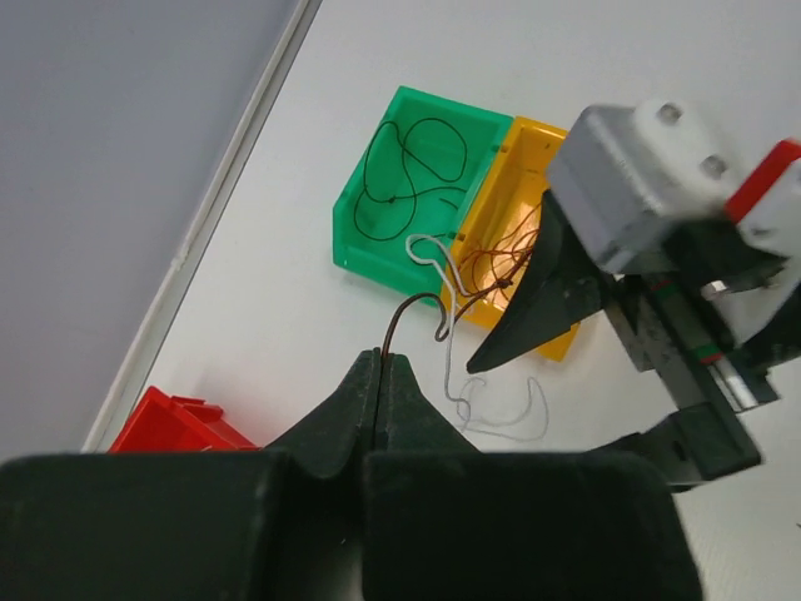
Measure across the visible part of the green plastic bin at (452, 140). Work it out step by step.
Physical size ~ 18.2 cm
Edges: (373, 279), (450, 100)
Size in the image = sqrt((450 - 373)**2 + (279 - 100)**2) = 195 px
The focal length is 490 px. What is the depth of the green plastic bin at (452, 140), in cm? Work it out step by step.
Depth = focal length * physical size / size in the image = 490 * 18.2 / 195 = 45.7 cm
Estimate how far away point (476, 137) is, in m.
0.47
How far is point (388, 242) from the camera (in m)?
0.52
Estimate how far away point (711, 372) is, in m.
0.16
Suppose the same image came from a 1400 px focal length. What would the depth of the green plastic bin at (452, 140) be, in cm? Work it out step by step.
Depth = focal length * physical size / size in the image = 1400 * 18.2 / 195 = 130.7 cm
